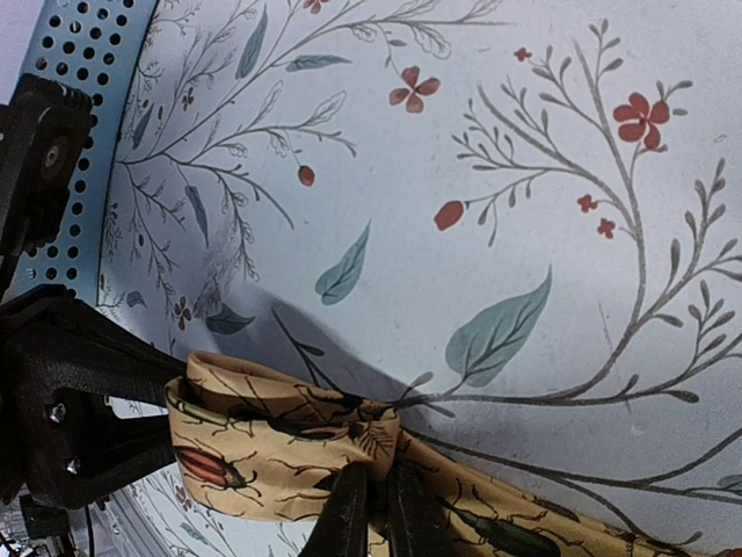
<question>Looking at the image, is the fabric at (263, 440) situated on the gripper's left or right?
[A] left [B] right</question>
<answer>A</answer>
